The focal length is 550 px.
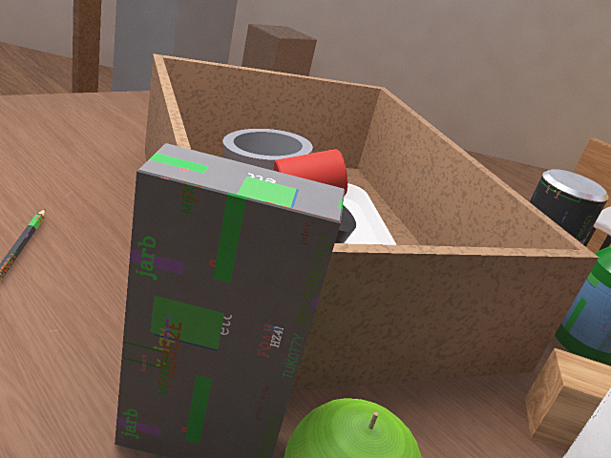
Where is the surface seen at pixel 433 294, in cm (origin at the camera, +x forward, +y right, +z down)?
(38.5, 9.0, 4.6)

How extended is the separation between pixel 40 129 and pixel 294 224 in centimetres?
54.7

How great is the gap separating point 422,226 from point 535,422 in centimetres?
26.3

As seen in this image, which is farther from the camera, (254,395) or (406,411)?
(406,411)

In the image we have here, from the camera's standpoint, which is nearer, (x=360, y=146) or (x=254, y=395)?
(x=254, y=395)

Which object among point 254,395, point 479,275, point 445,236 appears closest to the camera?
point 254,395

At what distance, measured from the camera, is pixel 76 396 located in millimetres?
350

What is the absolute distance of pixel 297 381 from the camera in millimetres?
392

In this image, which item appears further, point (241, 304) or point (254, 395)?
point (254, 395)

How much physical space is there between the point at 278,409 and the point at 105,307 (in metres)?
0.194

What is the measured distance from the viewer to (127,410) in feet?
1.021

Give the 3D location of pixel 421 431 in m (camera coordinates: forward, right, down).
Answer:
(0.389, 0.082, 0.143)

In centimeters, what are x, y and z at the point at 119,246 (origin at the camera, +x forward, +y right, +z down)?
(49.9, -16.8, 1.6)

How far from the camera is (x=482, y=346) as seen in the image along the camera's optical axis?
43.5 cm

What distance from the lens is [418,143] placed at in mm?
637

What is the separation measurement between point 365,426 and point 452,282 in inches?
5.40

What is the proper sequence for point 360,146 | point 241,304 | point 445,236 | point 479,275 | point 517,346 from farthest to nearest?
point 360,146, point 445,236, point 517,346, point 479,275, point 241,304

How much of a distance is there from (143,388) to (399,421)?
0.465 ft

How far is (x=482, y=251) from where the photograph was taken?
0.383 metres

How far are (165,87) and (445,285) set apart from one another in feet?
1.083

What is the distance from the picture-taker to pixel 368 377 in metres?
0.413

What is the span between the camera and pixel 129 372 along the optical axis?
29.7 cm

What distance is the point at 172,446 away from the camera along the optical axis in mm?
321
